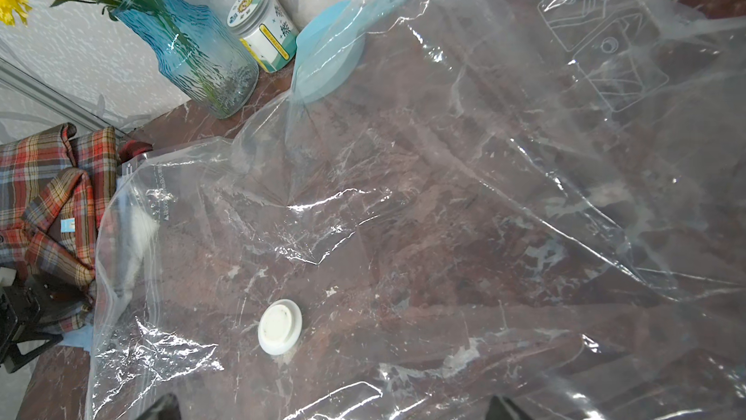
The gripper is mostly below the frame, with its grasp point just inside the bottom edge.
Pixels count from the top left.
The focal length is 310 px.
How far left or right of the fingertips is the white valve cap? A rough figure will do. Tell me briefly.
Answer: Roughly 6 centimeters left for the white valve cap.
depth of the white valve cap
A rough figure will do. Tell me briefly.
Answer: Approximately 33 centimeters.
